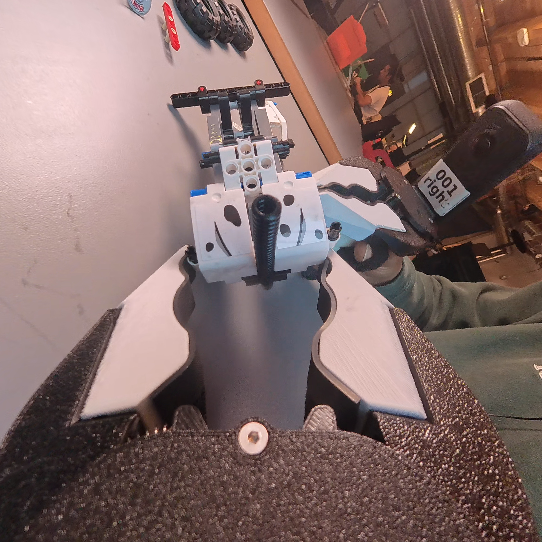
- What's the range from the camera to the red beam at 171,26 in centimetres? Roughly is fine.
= 24
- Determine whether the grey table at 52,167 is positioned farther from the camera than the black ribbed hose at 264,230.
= Yes.
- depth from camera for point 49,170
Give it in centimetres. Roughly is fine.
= 12
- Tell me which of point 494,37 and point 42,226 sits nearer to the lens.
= point 42,226
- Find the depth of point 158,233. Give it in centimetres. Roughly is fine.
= 17
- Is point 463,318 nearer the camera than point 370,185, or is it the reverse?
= point 370,185
